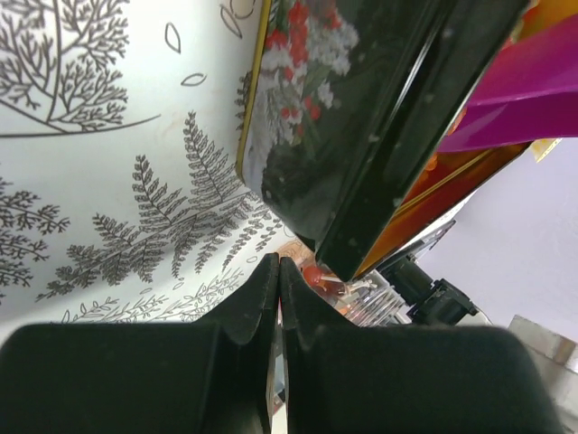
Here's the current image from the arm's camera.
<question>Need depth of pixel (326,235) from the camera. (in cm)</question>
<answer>9.8 centimeters</answer>
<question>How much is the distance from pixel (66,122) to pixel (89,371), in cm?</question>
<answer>6.3 centimeters</answer>
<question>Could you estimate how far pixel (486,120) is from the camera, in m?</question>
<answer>0.158 meters</answer>
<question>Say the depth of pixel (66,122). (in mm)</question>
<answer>75 millimeters</answer>
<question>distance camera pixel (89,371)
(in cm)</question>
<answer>3.1 centimeters</answer>
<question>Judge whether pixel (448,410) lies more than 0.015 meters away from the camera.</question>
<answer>yes</answer>
